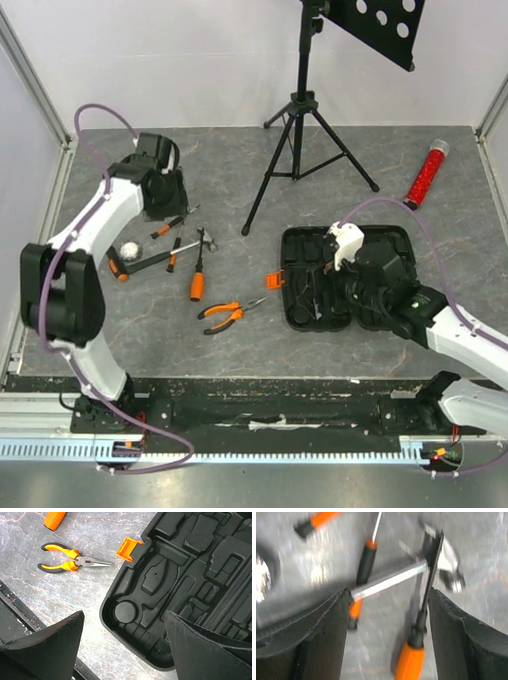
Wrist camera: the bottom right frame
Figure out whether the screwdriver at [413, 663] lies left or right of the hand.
Hmm, right.
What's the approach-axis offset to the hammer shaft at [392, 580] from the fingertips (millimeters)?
About 60 millimeters along the axis.
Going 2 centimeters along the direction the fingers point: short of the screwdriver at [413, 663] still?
No
